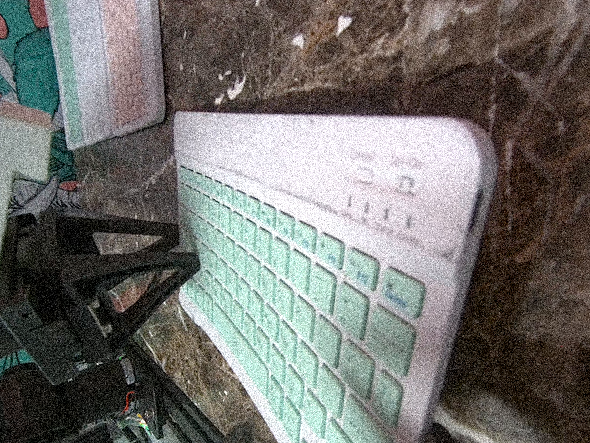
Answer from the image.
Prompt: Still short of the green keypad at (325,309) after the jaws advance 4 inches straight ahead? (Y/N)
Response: N

